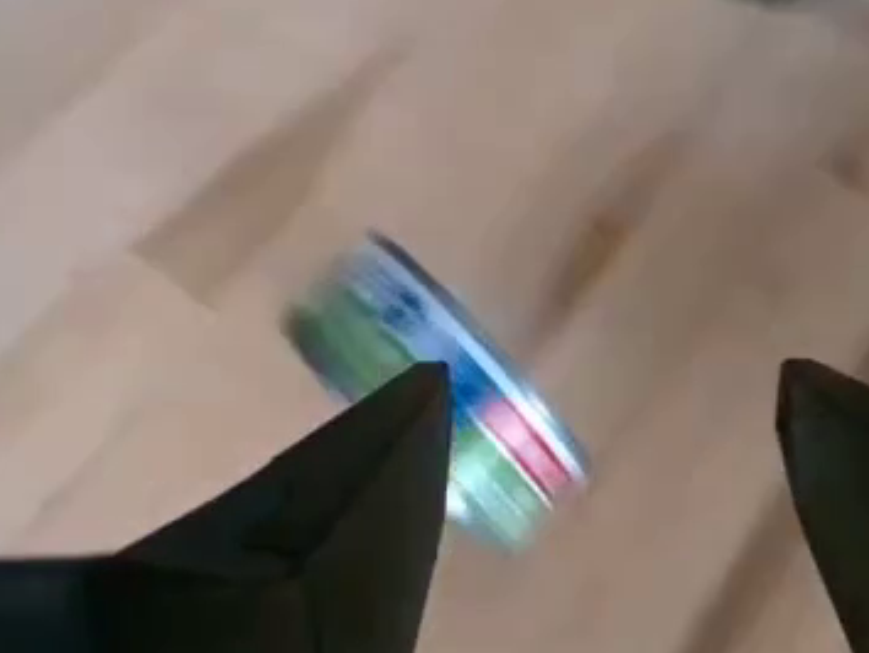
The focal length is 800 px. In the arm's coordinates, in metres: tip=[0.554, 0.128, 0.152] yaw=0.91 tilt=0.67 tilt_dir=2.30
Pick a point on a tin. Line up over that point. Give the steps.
Tin: at (374, 320)
Spot straight below the gripper: (553, 436)
Error right in the image ~ -0.042 m
Error up in the image ~ 0.026 m
Image right, in the arm's axes = (cos(yaw), sin(yaw)) = (cos(0.91), sin(0.91)) = (0.614, 0.790)
Image up, in the arm's axes = (-sin(yaw), cos(yaw)) = (-0.790, 0.614)
Move = error right * image right + error up * image up = -0.042 * (0.614, 0.790) + 0.026 * (-0.790, 0.614) = (-0.046, -0.017) m
New position = tip + move = (0.554, 0.128) + (-0.046, -0.017) = (0.508, 0.111) m
Distance to move = sqrt((-0.046)**2 + (-0.017)**2) = 0.049 m
Lined up to begin with (within 0.02 m)? 0.049 >= 0.02, so no
